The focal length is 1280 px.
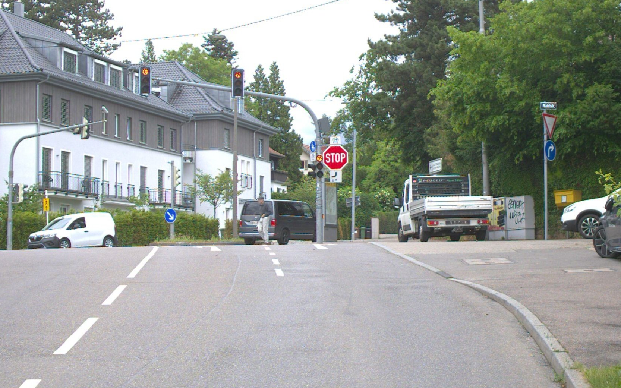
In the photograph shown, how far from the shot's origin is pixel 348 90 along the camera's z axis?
55873 mm

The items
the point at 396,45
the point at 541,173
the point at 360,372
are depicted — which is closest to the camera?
the point at 360,372

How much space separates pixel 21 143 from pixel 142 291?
54822 mm

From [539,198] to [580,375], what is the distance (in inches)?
1259

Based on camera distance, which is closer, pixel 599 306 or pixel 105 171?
pixel 599 306

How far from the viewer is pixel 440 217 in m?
39.4

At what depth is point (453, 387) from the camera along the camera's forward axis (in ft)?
32.2

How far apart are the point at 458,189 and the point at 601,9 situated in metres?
7.98

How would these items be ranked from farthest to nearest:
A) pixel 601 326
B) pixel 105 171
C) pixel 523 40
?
pixel 105 171 > pixel 523 40 > pixel 601 326

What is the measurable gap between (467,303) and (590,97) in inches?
904

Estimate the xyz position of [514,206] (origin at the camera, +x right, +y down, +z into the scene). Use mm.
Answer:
(6792, 405, 42709)

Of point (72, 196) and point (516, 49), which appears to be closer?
point (516, 49)

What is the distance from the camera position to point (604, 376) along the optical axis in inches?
360

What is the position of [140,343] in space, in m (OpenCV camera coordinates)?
(-1.64, 1.43, 12.35)

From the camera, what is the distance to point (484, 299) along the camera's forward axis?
17.2 metres

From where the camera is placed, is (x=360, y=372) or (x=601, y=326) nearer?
(x=360, y=372)

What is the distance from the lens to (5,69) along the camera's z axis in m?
71.6

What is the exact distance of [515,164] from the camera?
42584mm

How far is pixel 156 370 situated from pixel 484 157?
1400 inches

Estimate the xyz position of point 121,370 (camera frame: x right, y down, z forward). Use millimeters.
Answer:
(-1569, 1454, 10586)

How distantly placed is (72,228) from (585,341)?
47.1 meters

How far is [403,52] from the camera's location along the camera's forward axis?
53.8 meters

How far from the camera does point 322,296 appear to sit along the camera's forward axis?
57.6ft
